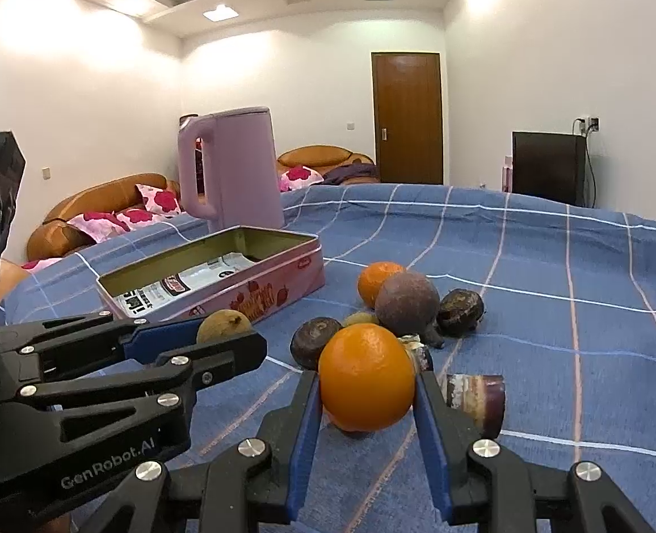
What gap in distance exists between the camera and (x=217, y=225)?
1.839 ft

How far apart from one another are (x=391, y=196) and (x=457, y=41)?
12.886 feet

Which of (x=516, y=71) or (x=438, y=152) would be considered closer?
(x=516, y=71)

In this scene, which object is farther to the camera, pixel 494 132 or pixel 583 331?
pixel 494 132

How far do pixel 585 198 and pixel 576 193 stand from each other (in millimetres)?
123

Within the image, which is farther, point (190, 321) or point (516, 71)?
point (516, 71)

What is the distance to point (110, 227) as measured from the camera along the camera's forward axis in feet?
6.910

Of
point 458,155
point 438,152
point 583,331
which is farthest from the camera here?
point 438,152

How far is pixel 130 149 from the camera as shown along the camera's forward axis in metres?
3.250

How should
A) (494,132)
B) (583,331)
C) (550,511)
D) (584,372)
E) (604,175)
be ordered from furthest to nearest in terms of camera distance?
1. (494,132)
2. (604,175)
3. (583,331)
4. (584,372)
5. (550,511)

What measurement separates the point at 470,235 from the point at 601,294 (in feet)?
0.644

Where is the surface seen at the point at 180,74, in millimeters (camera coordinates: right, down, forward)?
(-2133, -2718, 4073)

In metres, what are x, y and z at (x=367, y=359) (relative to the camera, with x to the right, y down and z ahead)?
(0.012, 0.030, 0.109)

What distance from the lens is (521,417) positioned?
156 millimetres

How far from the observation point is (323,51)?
3.913 meters

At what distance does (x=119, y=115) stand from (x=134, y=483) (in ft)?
13.244

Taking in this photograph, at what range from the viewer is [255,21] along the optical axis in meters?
3.812

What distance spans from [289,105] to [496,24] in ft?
9.026

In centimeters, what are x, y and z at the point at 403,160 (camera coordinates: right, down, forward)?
(95.6, -140.2, 434.3)

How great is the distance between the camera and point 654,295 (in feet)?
0.812

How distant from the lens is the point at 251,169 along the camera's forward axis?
1.787ft

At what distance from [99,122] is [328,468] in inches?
147.95

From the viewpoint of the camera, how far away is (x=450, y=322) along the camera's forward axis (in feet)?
0.773
